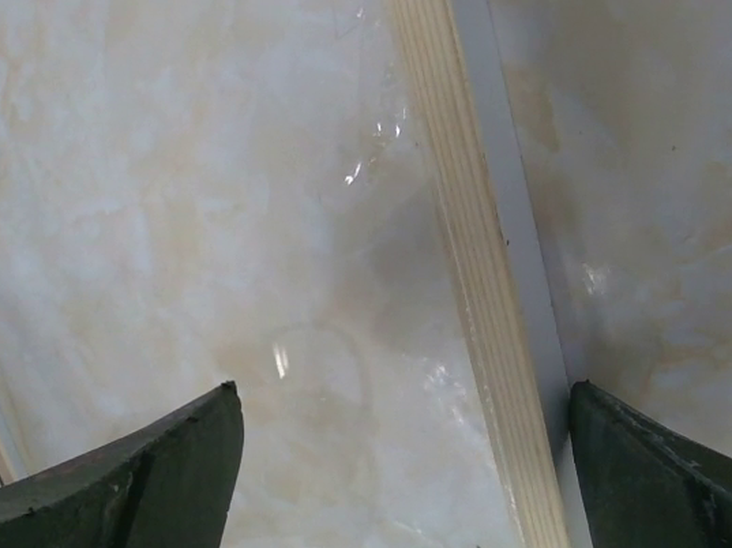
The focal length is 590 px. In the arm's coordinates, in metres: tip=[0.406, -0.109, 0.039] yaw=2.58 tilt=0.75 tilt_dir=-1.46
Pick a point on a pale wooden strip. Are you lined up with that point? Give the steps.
Pale wooden strip: pixel (427, 38)
Where the gripper would land if lowered vertically: (447, 366)
Error right in the picture ≈ -0.004 m
Error up in the picture ≈ 0.085 m
Picture right, in the arm's axes = (cos(yaw), sin(yaw)) = (cos(2.58), sin(2.58)) = (-0.846, 0.533)
Picture up, in the arm's axes = (-sin(yaw), cos(yaw)) = (-0.533, -0.846)
Move = error right × picture right + error up × picture up = -0.004 × (-0.846, 0.533) + 0.085 × (-0.533, -0.846) = (-0.042, -0.074) m
Goal = tip + move = (0.406, -0.109) + (-0.042, -0.074) = (0.364, -0.183) m
Length of the move = √((-0.042)² + (-0.074)²) = 0.085 m
Lined up (within 0.02 m)? 0.085 ≥ 0.02, so no
